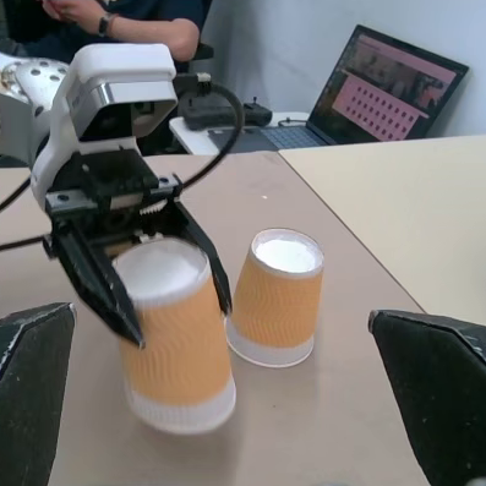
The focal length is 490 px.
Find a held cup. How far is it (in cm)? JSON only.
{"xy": [171, 336], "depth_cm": 25.7}
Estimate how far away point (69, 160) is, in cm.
26.3
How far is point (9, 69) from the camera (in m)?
0.300
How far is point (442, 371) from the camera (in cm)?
7.9
